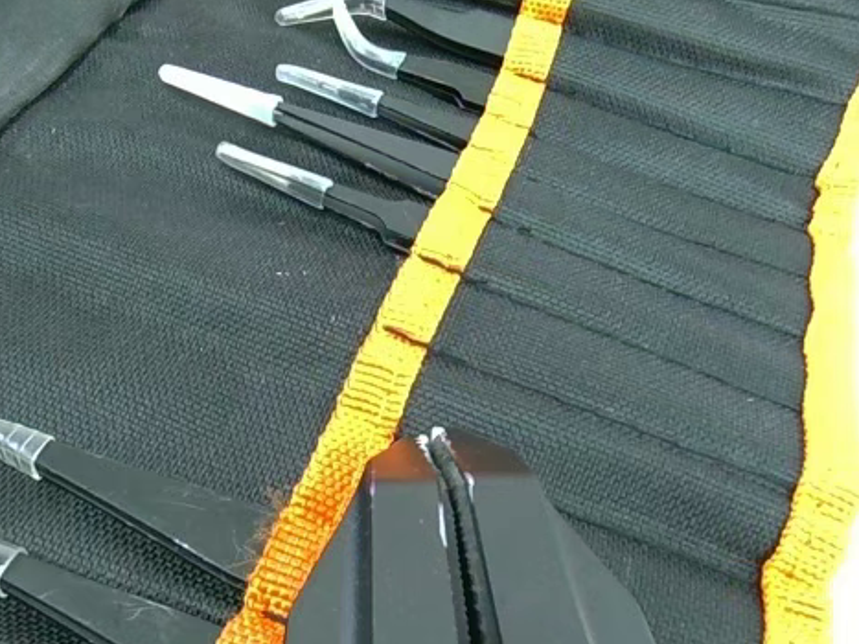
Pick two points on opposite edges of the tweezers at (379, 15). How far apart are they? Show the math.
Actual size ~ 4.6 cm
Endpoints: (305, 1), (509, 41)
Size in pixels = sqrt((509 - 305)**2 + (41 - 1)**2) = 208 px
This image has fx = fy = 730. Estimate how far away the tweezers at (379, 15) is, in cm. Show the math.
Distance = focal length * actual size / size in pixels = 730 * 4.6 / 208 = 16.1 cm
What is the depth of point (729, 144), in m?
0.142
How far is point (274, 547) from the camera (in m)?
0.097
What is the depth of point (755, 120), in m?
0.144
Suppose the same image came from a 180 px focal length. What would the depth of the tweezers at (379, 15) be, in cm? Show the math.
Distance = focal length * actual size / size in pixels = 180 * 4.6 / 208 = 4.0 cm
